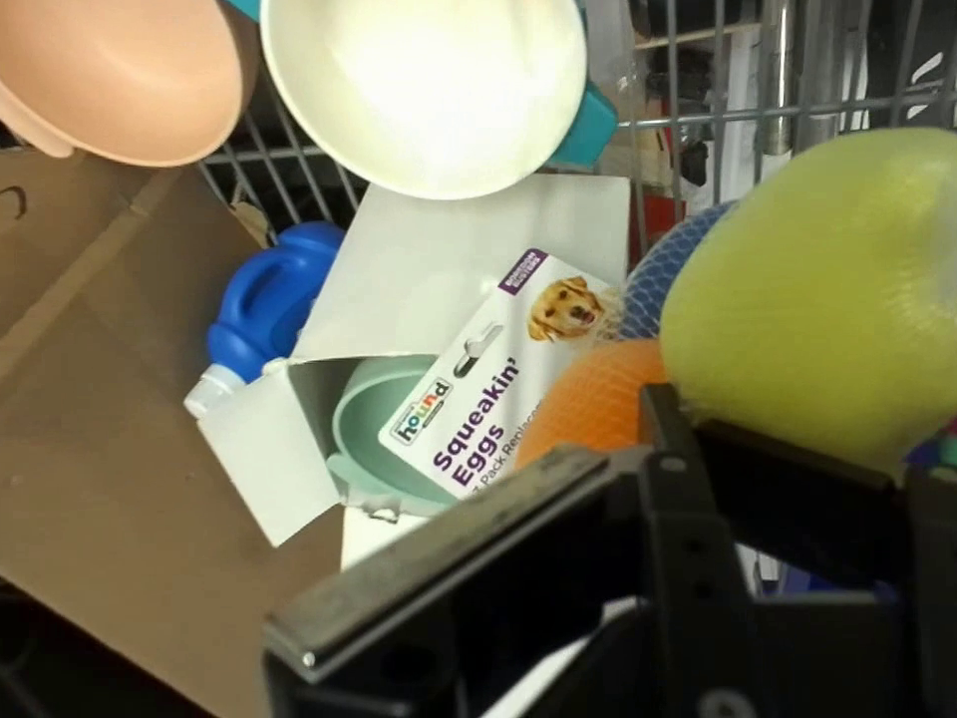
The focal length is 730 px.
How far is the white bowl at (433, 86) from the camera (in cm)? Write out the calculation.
Physical size: about 12.0 cm
Edge pixels: (284, 99), (580, 99)
Apparent size = 580 - 284 = 296 px
Distance from the camera = focal length * physical size / apparent size = 730 * 12.0 / 296 = 29.6 cm
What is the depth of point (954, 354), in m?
0.128
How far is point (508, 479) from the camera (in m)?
0.121
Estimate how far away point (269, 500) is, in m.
0.346
